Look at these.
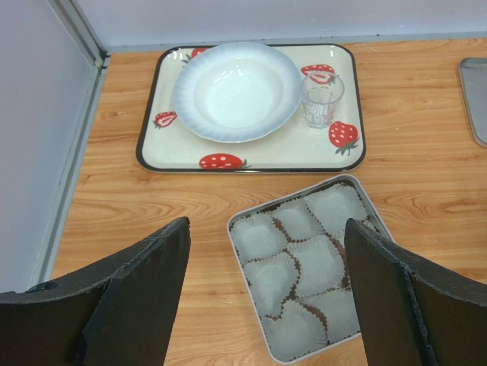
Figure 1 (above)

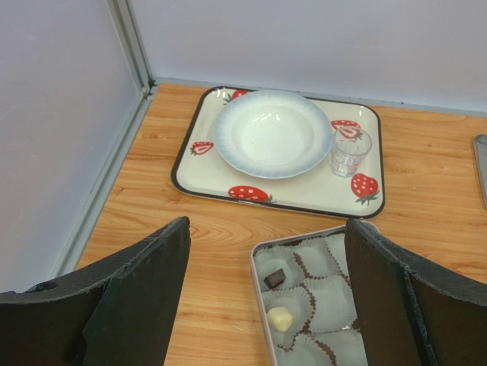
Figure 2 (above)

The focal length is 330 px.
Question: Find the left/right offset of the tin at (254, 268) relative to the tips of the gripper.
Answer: 1.9 cm left.

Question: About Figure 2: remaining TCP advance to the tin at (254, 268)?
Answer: ~11.3 cm.

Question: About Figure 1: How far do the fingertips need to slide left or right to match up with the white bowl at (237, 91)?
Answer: 5.7 cm left.

